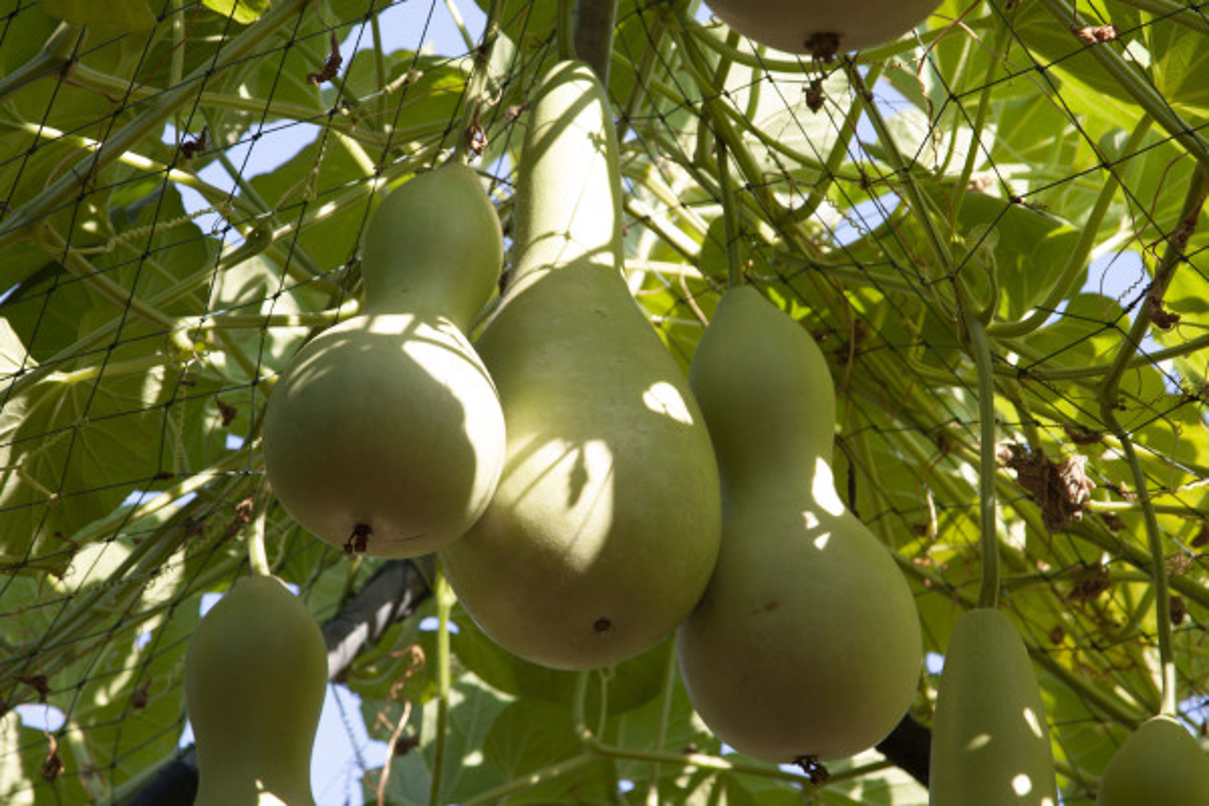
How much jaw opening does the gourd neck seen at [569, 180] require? About 0.06 m
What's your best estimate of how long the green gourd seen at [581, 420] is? About 0.33 m
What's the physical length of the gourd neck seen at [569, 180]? About 0.13 m
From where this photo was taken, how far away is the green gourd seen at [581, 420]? About 1.13 m
